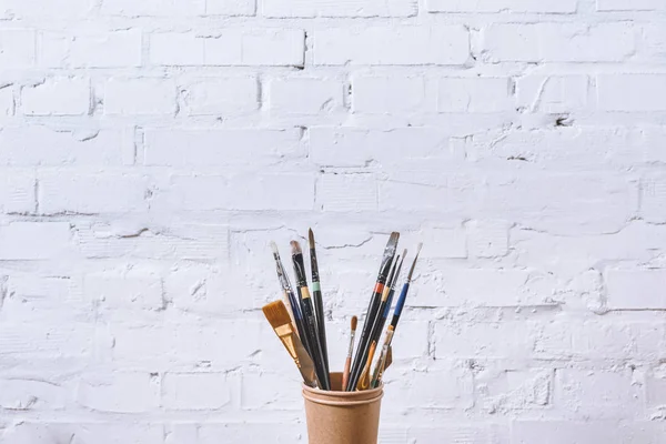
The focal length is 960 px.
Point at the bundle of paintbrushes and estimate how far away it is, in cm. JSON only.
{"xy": [312, 320], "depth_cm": 116.9}
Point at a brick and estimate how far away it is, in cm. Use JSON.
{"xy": [239, 192], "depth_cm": 134.6}
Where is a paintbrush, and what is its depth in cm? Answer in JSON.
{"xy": [372, 312], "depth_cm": 117.6}
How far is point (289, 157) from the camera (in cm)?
134.8
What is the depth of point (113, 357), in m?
1.34
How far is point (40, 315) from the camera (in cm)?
134.9
